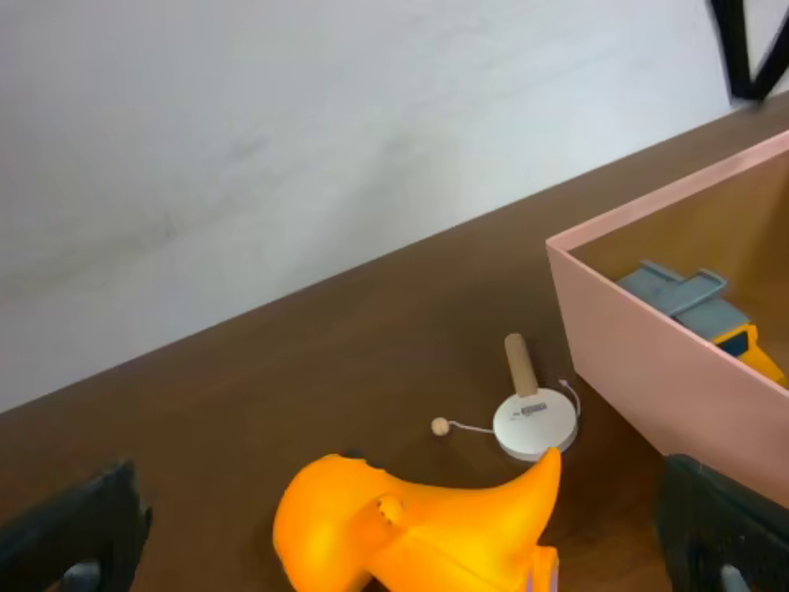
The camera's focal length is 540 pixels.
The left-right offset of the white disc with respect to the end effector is 8.0 cm to the right.
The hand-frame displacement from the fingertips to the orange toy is 0.9 cm to the right, 11.3 cm down and 8.3 cm forward.
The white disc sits 32.5 cm from the camera.
